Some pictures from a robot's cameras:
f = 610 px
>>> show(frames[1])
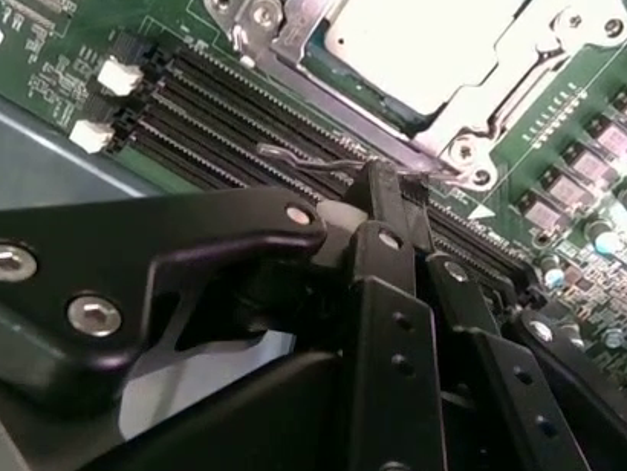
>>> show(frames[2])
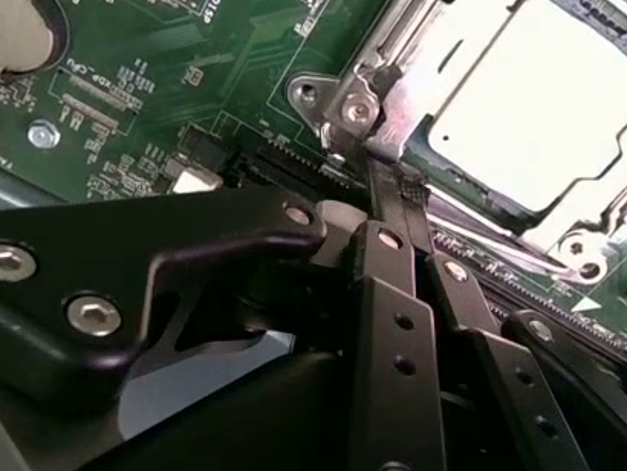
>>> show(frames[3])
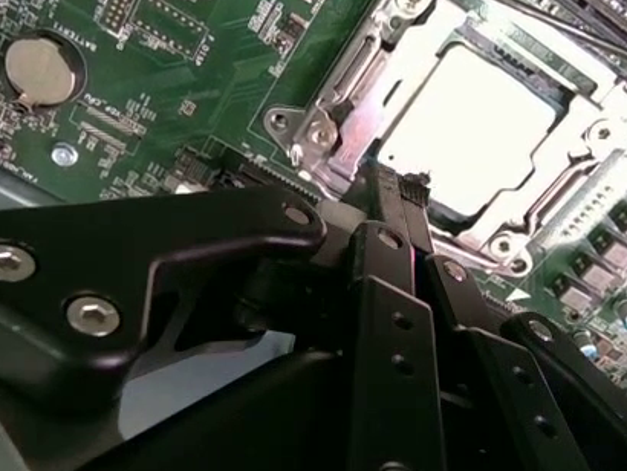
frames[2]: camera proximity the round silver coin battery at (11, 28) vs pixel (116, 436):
pixel (116, 436)
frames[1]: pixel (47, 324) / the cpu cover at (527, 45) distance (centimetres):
14.2
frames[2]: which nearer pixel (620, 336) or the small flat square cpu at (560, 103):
small flat square cpu at (560, 103)
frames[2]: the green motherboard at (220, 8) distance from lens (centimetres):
14.1
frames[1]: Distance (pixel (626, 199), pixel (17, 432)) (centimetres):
17.9
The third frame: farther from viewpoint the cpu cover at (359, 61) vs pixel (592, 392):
cpu cover at (359, 61)
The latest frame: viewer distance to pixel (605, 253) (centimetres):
19.3
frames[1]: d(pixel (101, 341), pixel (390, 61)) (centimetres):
12.2
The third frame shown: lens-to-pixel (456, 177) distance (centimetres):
18.2
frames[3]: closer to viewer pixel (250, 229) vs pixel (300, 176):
pixel (250, 229)
